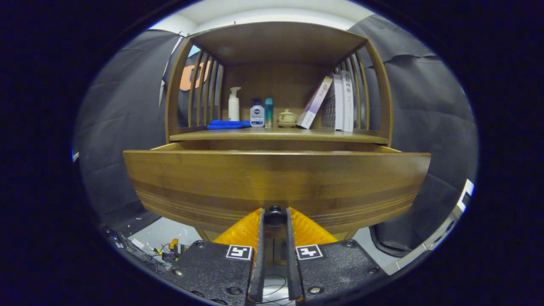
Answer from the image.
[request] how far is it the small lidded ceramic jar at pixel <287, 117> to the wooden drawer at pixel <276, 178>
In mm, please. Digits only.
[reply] 426
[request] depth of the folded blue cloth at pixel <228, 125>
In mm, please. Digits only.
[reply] 458
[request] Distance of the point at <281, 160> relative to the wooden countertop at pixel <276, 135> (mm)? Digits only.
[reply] 139
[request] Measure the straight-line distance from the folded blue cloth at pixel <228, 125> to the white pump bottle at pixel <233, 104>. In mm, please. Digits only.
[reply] 120
